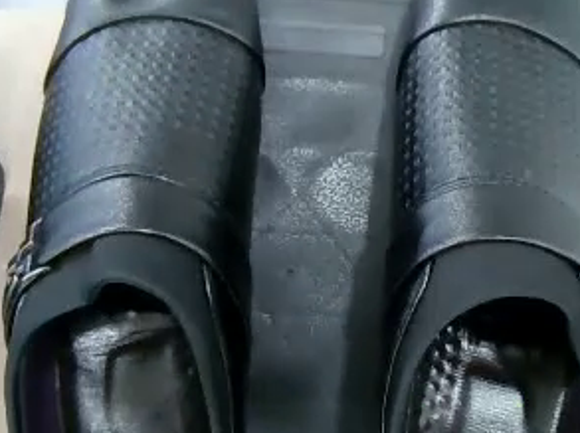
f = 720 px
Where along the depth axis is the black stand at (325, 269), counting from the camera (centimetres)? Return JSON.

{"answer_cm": 28.0}

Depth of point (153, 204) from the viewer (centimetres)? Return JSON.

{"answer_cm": 20.2}

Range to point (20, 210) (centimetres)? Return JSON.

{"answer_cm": 38.2}

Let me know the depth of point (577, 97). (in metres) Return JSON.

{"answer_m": 0.222}

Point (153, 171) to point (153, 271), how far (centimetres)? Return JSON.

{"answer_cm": 3.6}

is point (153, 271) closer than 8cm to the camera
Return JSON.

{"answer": false}

